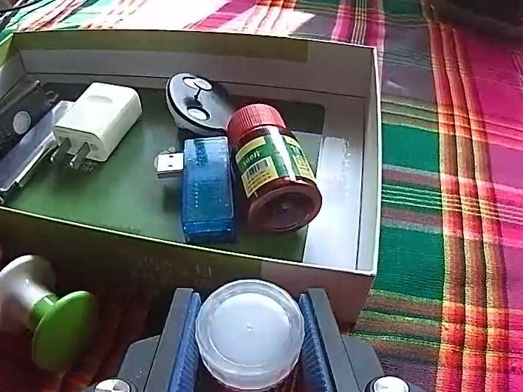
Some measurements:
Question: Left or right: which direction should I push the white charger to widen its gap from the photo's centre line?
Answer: Left

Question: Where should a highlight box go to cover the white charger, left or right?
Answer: Left

